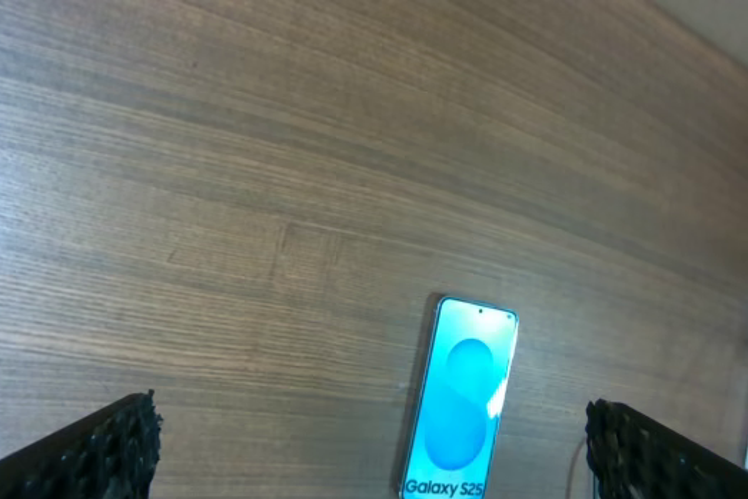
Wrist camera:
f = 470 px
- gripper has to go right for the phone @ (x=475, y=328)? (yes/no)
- yes
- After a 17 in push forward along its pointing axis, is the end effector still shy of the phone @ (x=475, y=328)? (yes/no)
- no
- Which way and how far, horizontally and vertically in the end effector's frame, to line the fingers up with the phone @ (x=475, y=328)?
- 2.7 in right and 4.8 in down
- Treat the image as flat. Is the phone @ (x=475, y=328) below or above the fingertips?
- above
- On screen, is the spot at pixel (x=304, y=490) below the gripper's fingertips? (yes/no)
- yes
